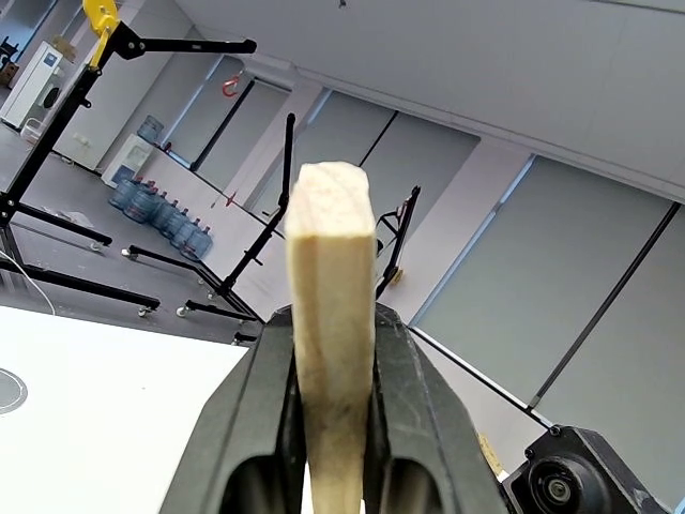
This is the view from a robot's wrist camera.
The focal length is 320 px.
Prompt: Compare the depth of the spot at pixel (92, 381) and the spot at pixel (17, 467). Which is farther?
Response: The spot at pixel (92, 381), I'd say.

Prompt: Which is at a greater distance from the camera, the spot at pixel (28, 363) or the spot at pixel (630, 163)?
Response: The spot at pixel (630, 163), by depth.

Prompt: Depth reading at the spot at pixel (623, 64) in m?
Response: About 1.639 meters from the camera.

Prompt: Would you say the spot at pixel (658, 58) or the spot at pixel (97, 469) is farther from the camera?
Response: The spot at pixel (658, 58), by depth.

